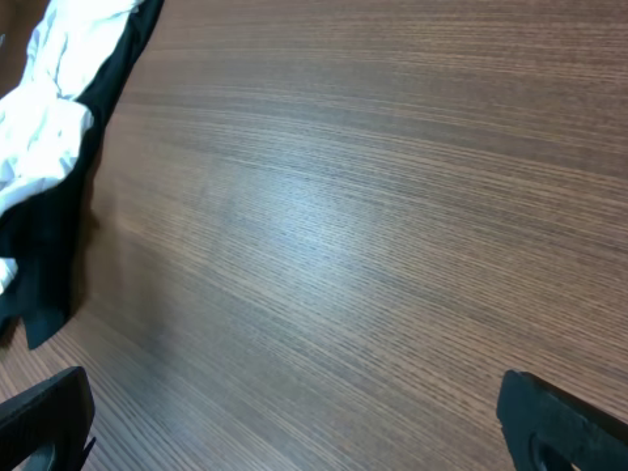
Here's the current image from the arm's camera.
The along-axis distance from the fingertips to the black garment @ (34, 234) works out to 314 mm.
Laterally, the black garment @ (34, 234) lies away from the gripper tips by 275 mm left.
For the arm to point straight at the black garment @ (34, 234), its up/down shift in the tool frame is 106 mm down.
